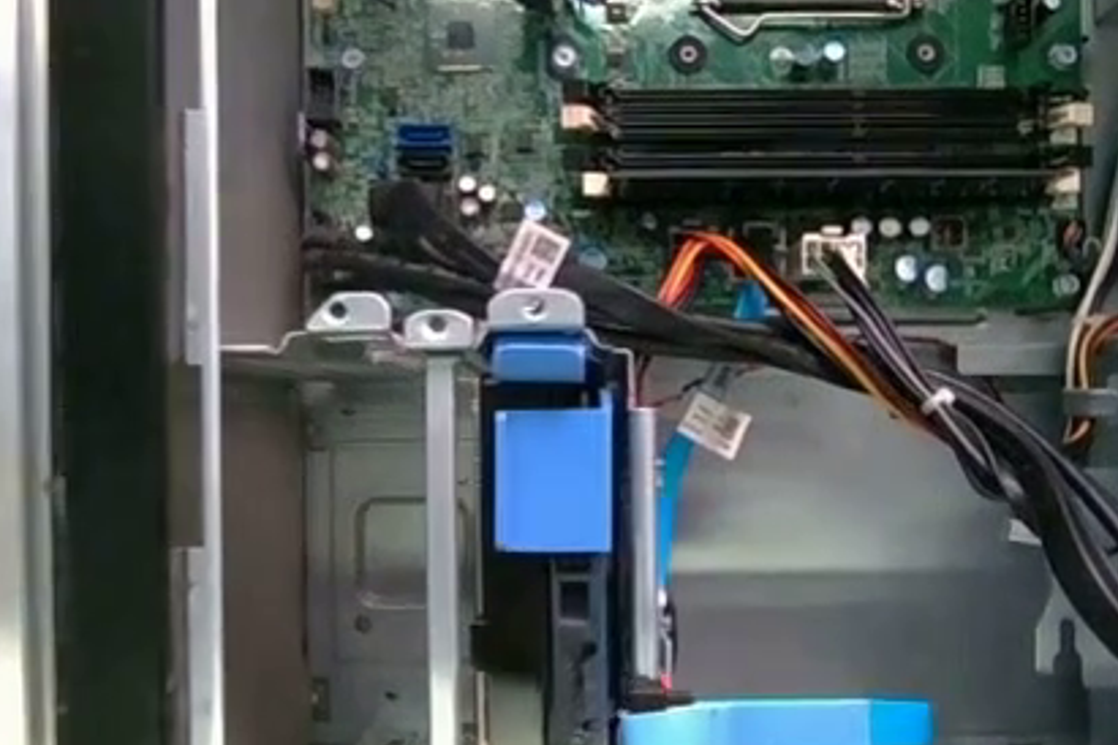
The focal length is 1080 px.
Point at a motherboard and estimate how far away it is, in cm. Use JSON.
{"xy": [629, 1], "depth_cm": 33.5}
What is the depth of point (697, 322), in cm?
27.5
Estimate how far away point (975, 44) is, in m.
0.34
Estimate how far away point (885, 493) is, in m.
0.35
